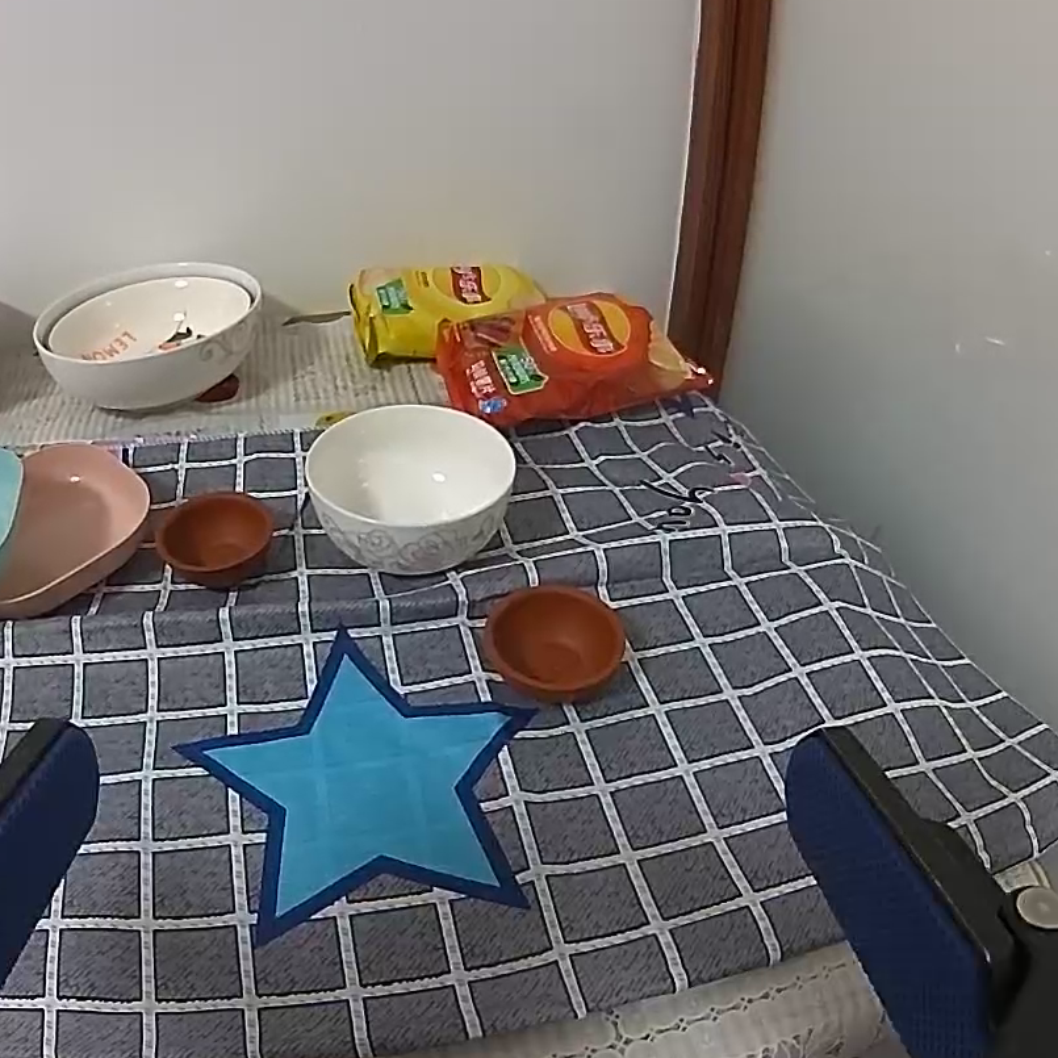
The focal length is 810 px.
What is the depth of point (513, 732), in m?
0.385
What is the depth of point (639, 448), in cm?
58.8
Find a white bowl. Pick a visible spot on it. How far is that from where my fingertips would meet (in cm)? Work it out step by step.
Where the fingertips would meet: at (450, 720), depth ≈ 12.9 cm
White bowl: at (412, 486), depth ≈ 51.2 cm
Ahead = object depth - fingertip depth = 51.2 - 12.9 = 38.3 cm
Right of the fingertips ≈ -2.1 cm
Down from the fingertips ≈ -4.3 cm
Total distance = √(ahead² + right² + down²) = √(38.3² + (-2.1)² + (-4.3)²) = 38.6 cm
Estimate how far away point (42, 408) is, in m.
0.631
